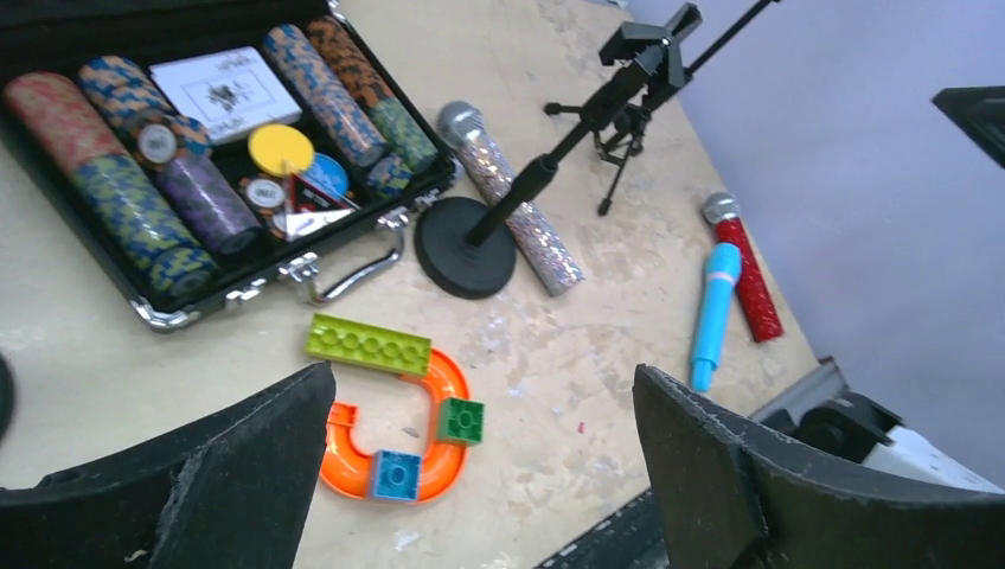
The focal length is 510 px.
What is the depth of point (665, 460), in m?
0.117
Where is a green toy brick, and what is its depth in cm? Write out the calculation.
Location: (344, 340)
Endpoints: (308, 333), (430, 361)
Size in pixels = √((430 − 308)² + (361 − 333)²) = 125 px
Physical size ≈ 9.7 cm
Distance from the camera = focal length × physical size / size in pixels = 510 × 9.7 / 125 = 39.6 cm
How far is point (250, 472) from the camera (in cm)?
9.7
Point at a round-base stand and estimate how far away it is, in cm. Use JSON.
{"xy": [469, 269], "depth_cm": 49.1}
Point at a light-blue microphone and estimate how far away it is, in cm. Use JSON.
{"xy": [723, 263], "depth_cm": 69.6}
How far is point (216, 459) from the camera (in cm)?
8.5
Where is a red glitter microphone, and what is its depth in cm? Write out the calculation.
Location: (721, 210)
Endpoints: (714, 193), (772, 338)
Size in pixels = √((772 − 714)² + (338 − 193)²) = 156 px
Physical size ≈ 22.7 cm
Distance from the camera = focal length × physical size / size in pixels = 510 × 22.7 / 156 = 74.2 cm
